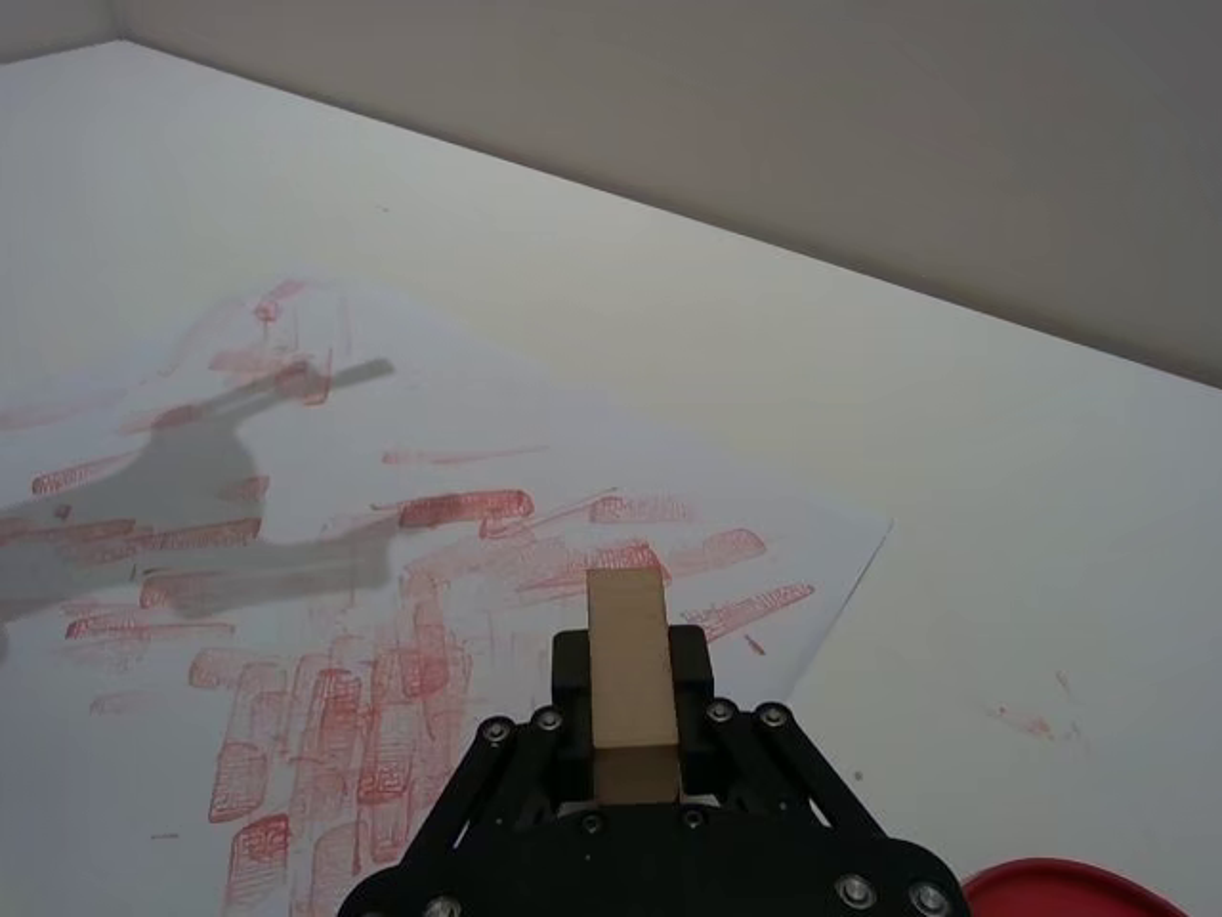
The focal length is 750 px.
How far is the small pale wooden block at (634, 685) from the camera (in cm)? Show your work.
Actual span: about 1.7 cm
Edges: (588, 687), (672, 684)
Apparent span = sqrt((672 - 588)^2 + (687 - 684)^2) = 84 px
Distance = focal length * actual span / apparent span = 750 * 1.7 / 84 = 15.2 cm
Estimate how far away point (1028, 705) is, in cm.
19.0
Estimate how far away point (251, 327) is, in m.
0.307
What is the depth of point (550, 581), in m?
0.216
